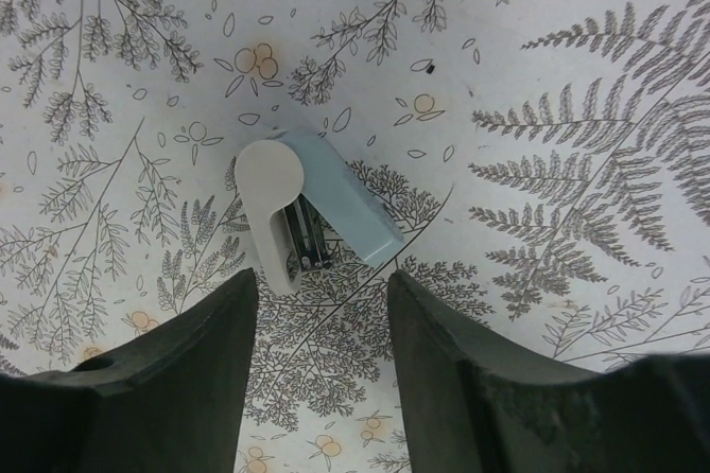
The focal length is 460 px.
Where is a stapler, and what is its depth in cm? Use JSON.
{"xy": [298, 184], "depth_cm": 16.7}
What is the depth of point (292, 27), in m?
0.17
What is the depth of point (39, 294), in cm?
24.4
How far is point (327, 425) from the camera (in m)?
0.24
